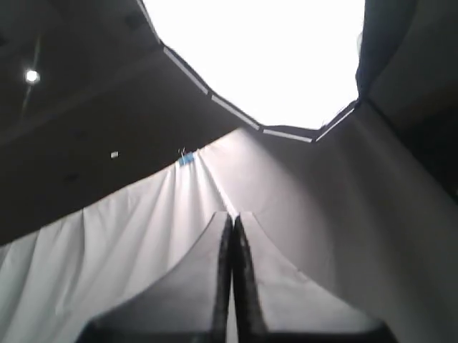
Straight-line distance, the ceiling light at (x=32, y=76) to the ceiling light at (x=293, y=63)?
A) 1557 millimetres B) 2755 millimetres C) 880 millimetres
A
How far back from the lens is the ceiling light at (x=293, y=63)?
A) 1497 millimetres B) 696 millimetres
B
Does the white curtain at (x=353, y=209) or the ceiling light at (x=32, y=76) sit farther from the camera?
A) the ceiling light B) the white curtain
A
